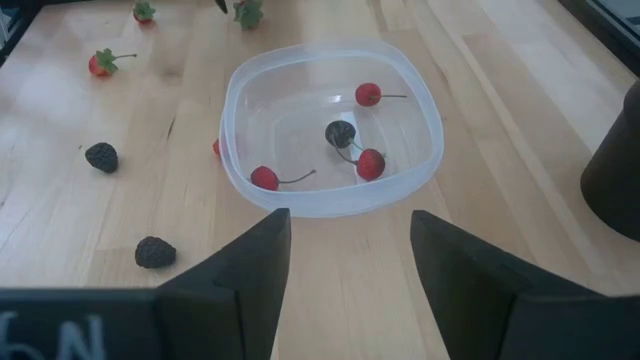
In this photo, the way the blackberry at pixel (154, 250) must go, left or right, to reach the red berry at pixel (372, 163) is right.
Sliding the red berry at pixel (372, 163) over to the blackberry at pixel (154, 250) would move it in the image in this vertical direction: down.
